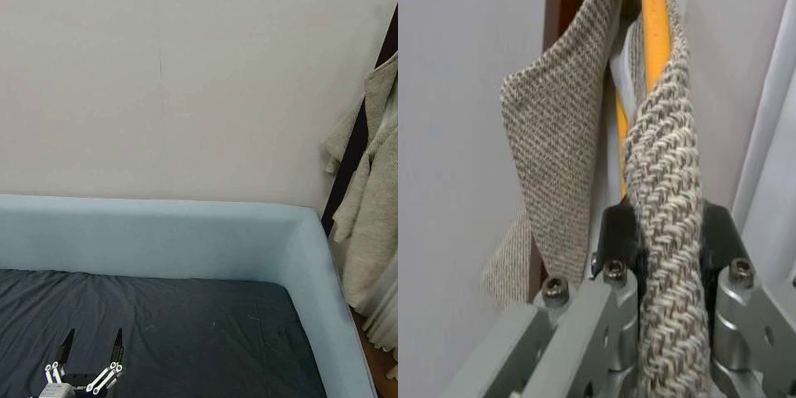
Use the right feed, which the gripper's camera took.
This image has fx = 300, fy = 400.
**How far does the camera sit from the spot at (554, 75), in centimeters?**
15.8

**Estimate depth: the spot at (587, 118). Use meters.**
0.170

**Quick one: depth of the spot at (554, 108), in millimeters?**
164

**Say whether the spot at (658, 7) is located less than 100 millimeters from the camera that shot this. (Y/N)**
N

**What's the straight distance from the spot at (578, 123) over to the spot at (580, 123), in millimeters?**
1

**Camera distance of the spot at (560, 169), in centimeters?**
17.4

